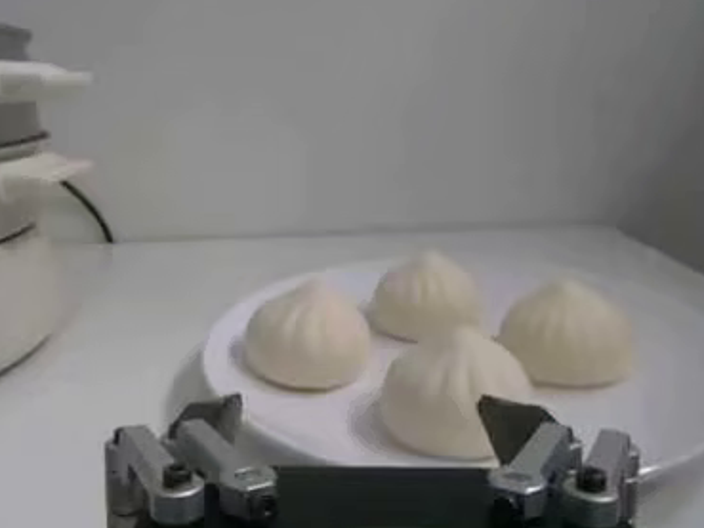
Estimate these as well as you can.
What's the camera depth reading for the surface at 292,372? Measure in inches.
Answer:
14.1 inches
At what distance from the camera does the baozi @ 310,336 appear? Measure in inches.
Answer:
14.1 inches
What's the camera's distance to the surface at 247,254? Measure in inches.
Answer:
26.1 inches
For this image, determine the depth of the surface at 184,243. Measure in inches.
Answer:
27.9 inches
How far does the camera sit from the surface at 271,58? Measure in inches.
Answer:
26.4 inches
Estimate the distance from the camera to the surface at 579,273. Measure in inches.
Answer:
22.7 inches
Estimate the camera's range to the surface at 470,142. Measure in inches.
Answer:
28.1 inches
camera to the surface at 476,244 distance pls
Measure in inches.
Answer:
26.6 inches
